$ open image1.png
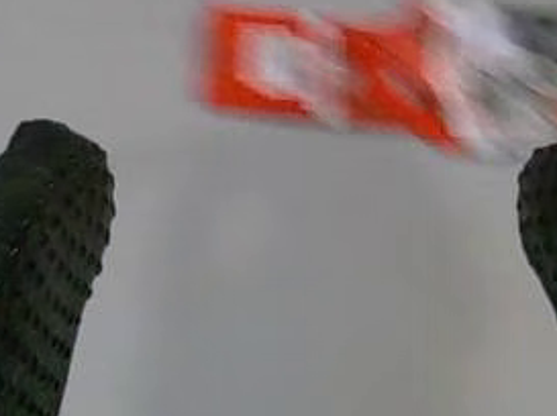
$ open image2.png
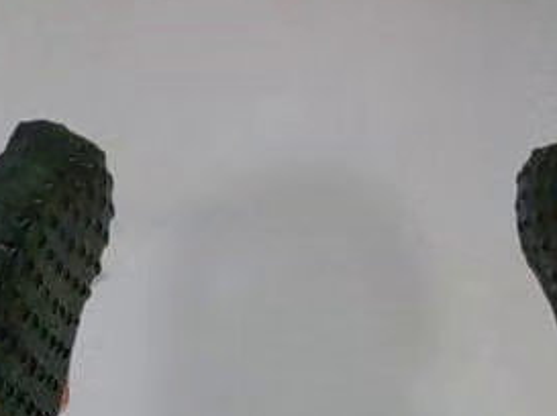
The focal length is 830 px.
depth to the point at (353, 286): 0.286 m
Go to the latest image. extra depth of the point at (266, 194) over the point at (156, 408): 0.072 m
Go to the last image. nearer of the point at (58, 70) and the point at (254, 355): the point at (254, 355)
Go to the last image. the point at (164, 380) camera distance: 0.249 m
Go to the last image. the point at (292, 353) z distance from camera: 0.262 m
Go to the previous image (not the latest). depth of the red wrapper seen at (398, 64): 0.301 m
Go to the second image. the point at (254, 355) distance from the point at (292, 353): 0.012 m
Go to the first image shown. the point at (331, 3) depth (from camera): 0.326 m
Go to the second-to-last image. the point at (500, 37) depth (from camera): 0.327 m
